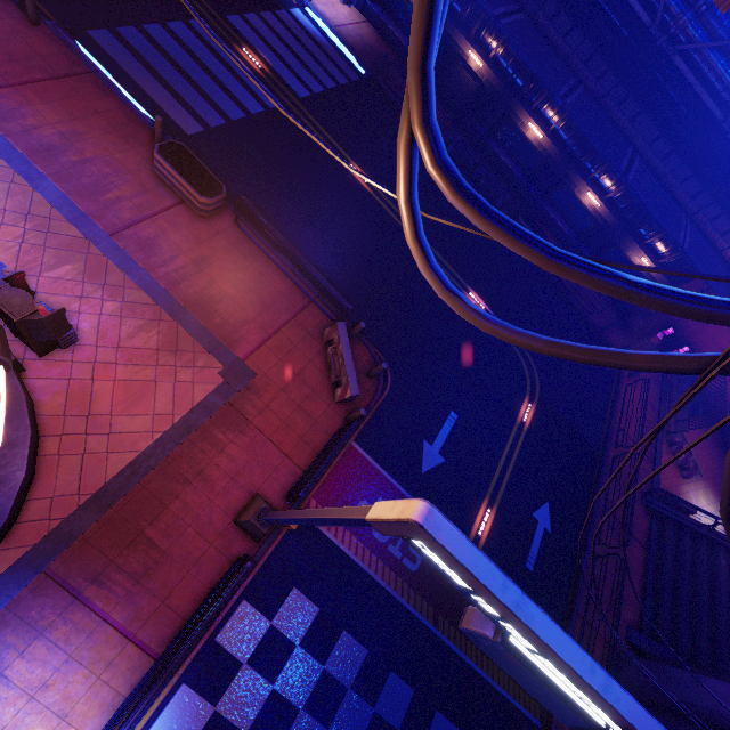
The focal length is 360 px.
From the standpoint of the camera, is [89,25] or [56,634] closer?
[56,634]

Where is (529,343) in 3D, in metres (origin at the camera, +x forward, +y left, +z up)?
(3.93, -1.78, 0.23)

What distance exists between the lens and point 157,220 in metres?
11.0

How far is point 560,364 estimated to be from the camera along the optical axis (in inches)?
751

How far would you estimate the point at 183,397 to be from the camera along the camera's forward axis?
968cm

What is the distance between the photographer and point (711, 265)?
58.0 ft

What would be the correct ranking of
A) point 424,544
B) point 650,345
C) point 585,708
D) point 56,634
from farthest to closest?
1. point 650,345
2. point 56,634
3. point 585,708
4. point 424,544

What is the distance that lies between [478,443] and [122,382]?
1209 cm

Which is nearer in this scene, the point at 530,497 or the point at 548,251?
the point at 548,251

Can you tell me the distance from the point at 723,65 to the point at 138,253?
23.2 m

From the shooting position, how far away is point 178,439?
9273 mm

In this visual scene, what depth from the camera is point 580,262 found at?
2998mm

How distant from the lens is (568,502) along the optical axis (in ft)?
51.6

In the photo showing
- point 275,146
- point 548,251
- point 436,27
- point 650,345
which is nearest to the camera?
point 436,27

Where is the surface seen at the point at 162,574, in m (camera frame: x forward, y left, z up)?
(8.22, 4.56, -4.71)

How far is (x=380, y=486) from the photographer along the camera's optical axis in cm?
1175

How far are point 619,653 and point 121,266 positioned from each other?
21.6 m

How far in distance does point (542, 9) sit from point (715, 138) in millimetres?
10124

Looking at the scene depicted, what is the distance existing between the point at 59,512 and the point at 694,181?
92.5 feet

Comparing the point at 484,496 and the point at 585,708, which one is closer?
the point at 585,708

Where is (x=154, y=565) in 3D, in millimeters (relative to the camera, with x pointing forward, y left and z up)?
(8211, 4734, -4503)

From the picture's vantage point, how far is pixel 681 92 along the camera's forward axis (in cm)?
1750

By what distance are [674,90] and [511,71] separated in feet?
25.5
